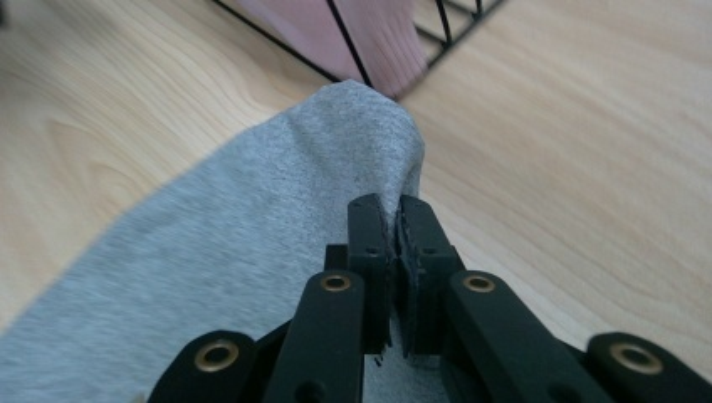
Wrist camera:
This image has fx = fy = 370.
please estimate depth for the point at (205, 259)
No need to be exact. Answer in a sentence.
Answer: Looking through the camera, the point at (205, 259) is about 18 centimetres away.
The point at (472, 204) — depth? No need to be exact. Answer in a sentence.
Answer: The point at (472, 204) sits 18 centimetres from the camera.
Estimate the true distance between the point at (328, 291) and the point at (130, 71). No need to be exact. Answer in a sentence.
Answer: The segment joining the point at (328, 291) and the point at (130, 71) has a length of 25 centimetres.
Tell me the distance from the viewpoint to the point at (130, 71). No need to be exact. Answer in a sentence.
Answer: From the lens, the point at (130, 71) is about 25 centimetres away.
